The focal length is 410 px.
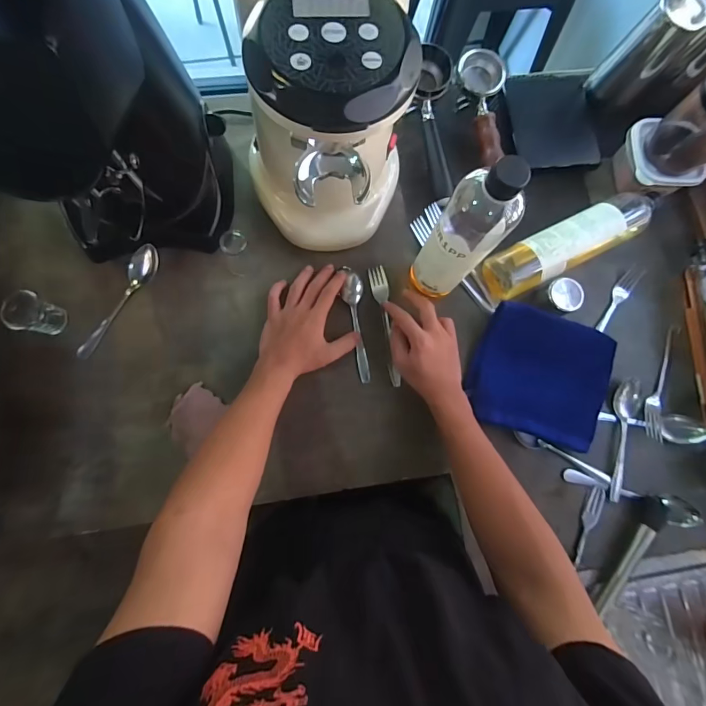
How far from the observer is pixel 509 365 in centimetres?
55.1

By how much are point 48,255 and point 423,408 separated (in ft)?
1.84

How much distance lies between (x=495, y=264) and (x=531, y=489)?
305 mm

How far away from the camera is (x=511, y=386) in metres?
0.55

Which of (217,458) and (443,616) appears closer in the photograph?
(443,616)

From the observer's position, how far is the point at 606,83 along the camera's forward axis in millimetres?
596

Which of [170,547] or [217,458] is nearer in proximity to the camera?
[170,547]

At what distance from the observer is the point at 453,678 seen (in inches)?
9.49

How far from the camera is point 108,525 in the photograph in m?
0.53

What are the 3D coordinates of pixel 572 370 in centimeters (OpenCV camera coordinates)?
(29.7, 2.1, 55.3)

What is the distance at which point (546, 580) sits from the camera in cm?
37.5

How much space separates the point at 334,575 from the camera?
34.5 centimetres

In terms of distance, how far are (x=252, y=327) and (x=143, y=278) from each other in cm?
15.9

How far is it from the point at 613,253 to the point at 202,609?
667mm

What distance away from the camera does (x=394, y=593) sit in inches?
12.49

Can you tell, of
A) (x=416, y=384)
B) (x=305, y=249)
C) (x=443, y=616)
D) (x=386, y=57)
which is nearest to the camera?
(x=386, y=57)

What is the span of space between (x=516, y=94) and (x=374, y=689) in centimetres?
73.4

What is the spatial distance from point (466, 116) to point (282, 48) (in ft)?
1.57

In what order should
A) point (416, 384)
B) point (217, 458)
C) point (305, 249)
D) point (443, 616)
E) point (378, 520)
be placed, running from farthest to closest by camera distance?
1. point (305, 249)
2. point (416, 384)
3. point (378, 520)
4. point (217, 458)
5. point (443, 616)

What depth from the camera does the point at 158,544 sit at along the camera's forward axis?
11.98 inches

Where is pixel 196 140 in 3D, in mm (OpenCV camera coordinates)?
(-194, -264, 490)

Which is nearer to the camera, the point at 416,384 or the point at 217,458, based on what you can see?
the point at 217,458

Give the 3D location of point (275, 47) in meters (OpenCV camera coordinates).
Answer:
(-0.048, -0.190, 0.241)
